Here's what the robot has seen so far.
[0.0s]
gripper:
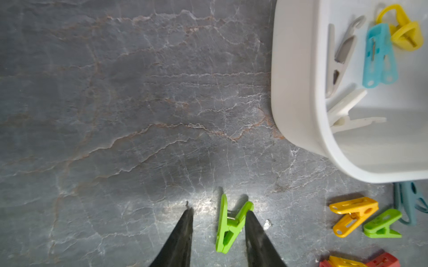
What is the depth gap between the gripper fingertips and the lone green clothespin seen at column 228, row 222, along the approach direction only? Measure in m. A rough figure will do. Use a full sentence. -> Along the tool axis, the lone green clothespin seen at column 228, row 222 sits beyond the tool tip by 0.02 m.
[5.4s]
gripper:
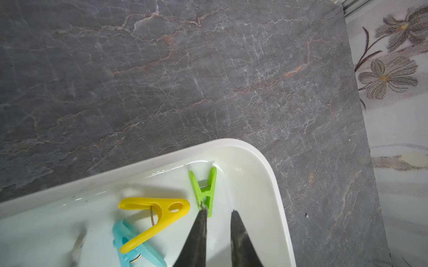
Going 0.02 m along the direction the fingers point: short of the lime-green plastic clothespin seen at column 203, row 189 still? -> Yes
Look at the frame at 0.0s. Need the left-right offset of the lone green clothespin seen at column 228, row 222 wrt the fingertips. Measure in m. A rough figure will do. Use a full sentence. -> The lateral move that lines the hand up with the lone green clothespin seen at column 228, row 222 is 0.01 m to the right.
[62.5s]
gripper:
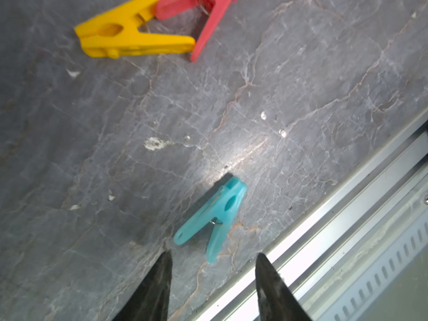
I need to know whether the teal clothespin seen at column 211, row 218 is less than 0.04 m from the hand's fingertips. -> Yes
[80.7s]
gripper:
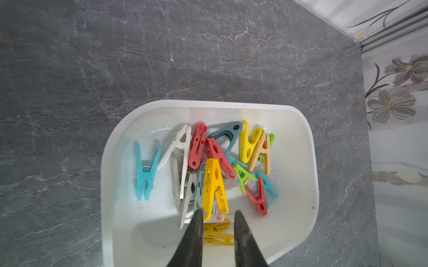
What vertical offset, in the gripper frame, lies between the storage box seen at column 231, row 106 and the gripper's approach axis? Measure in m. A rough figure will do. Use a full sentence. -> The up/down offset of the storage box seen at column 231, row 106 from the tool axis, in the gripper frame, is 0.04 m up.
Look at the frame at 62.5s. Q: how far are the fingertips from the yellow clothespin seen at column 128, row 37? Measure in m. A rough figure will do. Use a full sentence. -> Distance from the claw tips to the yellow clothespin seen at column 128, row 37 is estimated at 0.11 m.
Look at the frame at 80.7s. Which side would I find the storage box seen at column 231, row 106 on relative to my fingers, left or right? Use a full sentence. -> With the gripper as reference, the storage box seen at column 231, row 106 sits to the right.
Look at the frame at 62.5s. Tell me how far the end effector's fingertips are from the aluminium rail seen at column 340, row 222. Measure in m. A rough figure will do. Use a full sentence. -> The aluminium rail seen at column 340, row 222 is located 0.13 m from the end effector's fingertips.
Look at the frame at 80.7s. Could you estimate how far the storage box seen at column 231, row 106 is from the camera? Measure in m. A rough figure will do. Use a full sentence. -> The estimated depth of the storage box seen at column 231, row 106 from the camera is 0.15 m.
